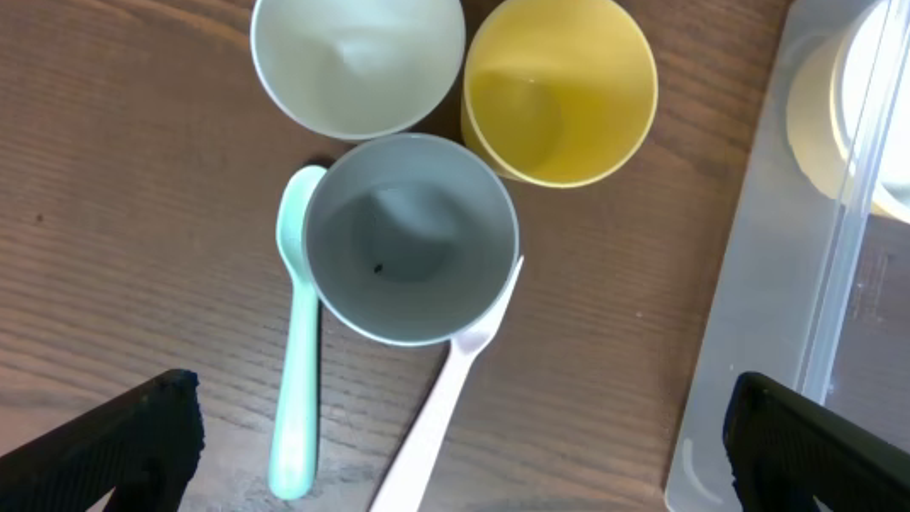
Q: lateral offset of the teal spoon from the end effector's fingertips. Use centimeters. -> Left: 8 centimeters.
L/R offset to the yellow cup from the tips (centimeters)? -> Right: 5 centimeters.
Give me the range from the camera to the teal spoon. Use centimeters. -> Roughly 27 centimeters.
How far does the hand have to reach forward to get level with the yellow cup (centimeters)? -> Roughly 20 centimeters.
